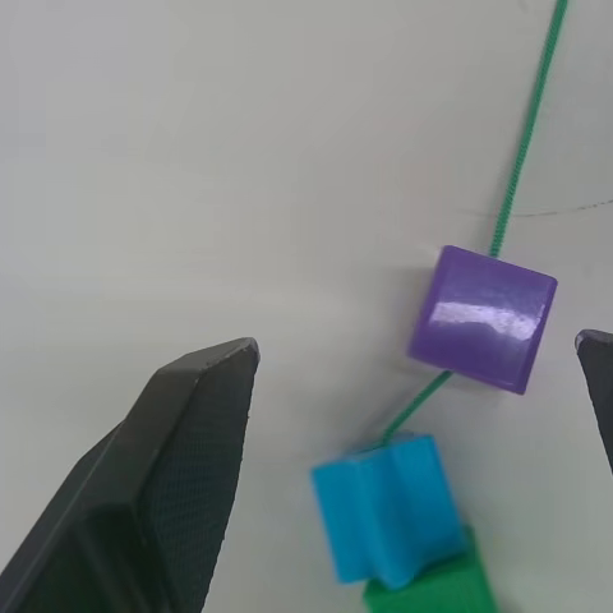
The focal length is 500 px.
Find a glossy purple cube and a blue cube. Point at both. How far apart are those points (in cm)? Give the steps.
Glossy purple cube: pixel (484, 316), depth ≈ 12.0 cm
Blue cube: pixel (386, 505), depth ≈ 12.7 cm
Difference in the image plane ≈ 5.3 cm
Depth difference = 12.7 - 12.0 = 0.7 cm
Distance = √(difference in the image plane² + depth difference²) = √(5.3² + 0.7²) = 5.3 cm
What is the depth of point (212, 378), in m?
0.078
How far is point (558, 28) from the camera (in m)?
0.160
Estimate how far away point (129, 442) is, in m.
0.063
